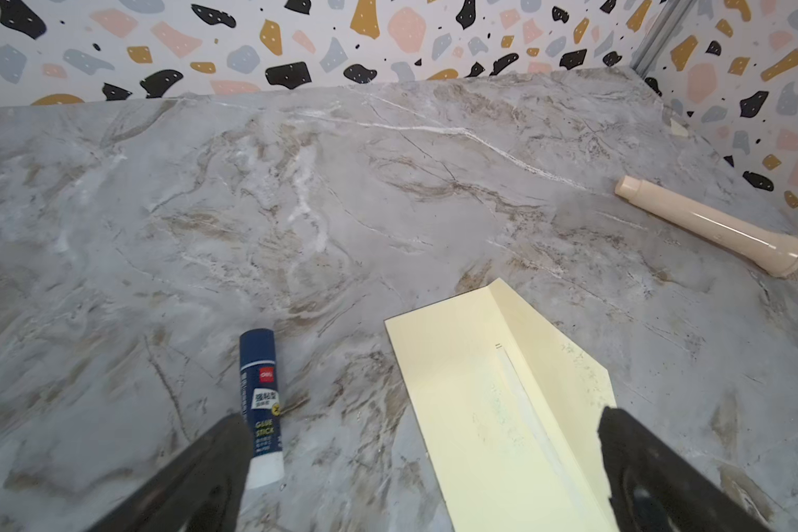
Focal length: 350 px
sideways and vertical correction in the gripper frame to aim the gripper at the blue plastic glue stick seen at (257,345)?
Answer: Left: 5.0 in and down: 4.0 in.
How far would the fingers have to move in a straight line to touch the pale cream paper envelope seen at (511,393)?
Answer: About 9.2 in.
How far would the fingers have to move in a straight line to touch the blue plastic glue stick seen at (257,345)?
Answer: About 8.5 in.
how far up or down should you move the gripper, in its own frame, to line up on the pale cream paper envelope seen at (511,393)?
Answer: Down: 6.3 in.
